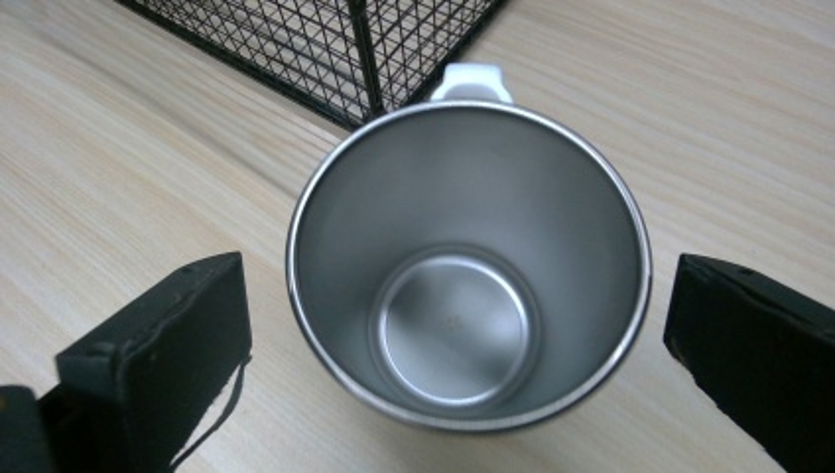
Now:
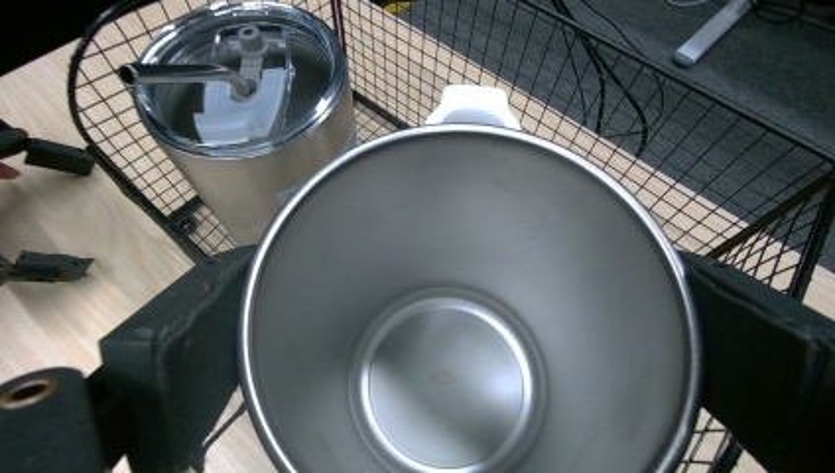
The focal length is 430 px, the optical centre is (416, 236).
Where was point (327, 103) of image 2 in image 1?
out of view
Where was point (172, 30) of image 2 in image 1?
out of view
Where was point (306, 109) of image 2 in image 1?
out of view
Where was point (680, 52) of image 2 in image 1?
out of view
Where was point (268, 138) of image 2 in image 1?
out of view
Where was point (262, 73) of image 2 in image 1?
out of view
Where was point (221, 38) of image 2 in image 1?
out of view
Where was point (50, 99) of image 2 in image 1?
out of view
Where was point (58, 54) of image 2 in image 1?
out of view
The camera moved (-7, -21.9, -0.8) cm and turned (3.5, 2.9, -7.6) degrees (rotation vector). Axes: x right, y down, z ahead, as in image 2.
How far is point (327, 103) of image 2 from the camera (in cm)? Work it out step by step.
In image 1: out of view, so can't triangulate
Estimated depth ≈ 17.2 cm
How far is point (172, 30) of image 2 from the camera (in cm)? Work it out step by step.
In image 1: out of view, so can't triangulate
Estimated depth ≈ 18.5 cm
